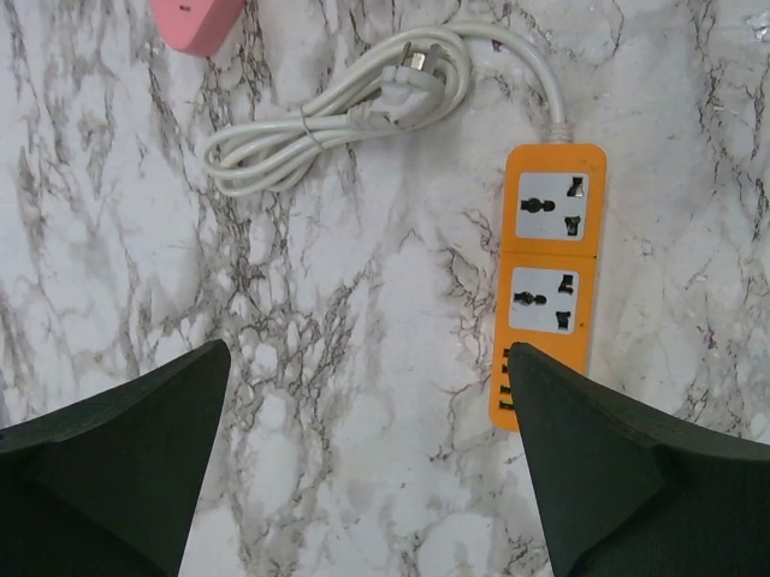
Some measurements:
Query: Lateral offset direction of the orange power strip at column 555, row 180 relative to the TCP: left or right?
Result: right
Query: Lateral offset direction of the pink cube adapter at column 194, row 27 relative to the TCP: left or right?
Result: left
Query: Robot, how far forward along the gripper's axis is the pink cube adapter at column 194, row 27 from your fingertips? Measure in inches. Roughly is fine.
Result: 10 in
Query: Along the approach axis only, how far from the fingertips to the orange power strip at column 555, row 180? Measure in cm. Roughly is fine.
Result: 12 cm
